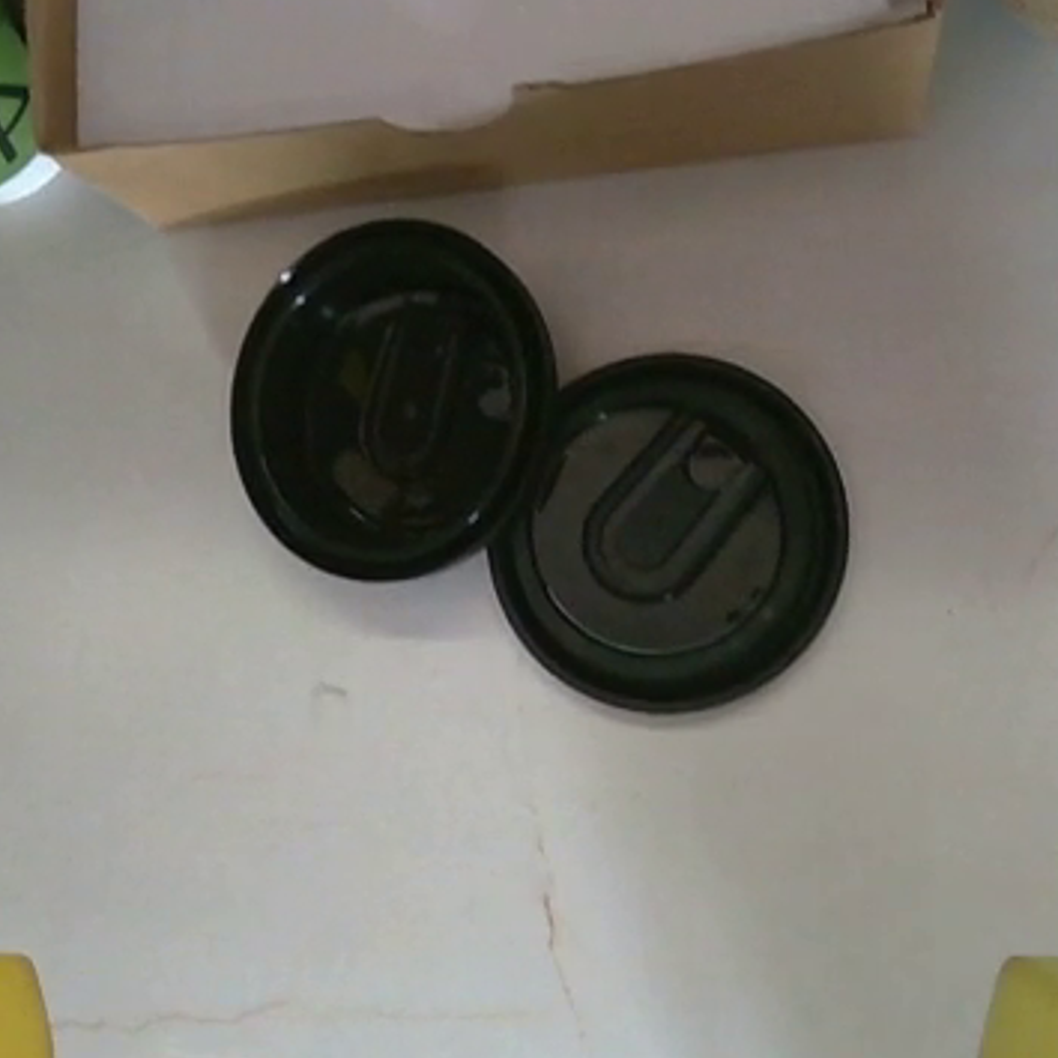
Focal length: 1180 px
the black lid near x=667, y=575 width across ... 7.8 centimeters
